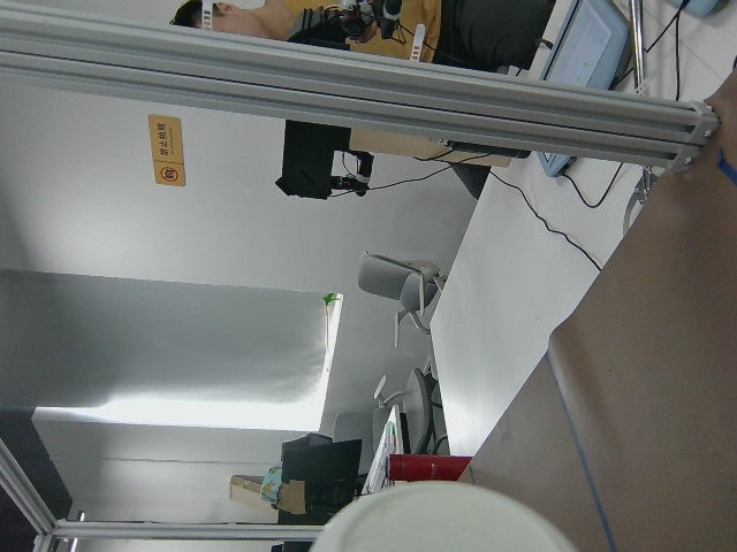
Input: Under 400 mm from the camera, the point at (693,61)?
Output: nope
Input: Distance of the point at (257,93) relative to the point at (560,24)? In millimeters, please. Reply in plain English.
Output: I get 840 mm.
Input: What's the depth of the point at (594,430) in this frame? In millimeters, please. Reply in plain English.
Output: 698 mm from the camera.
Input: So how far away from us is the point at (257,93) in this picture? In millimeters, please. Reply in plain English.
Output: It's 474 mm away.
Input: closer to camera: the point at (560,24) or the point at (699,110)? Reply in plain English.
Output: The point at (699,110) is the nearer one.
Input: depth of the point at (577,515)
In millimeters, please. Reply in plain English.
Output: Its depth is about 719 mm.
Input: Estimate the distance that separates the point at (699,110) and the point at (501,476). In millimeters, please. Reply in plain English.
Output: Just about 694 mm.
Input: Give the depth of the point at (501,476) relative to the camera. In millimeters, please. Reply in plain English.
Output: 963 mm, roughly.
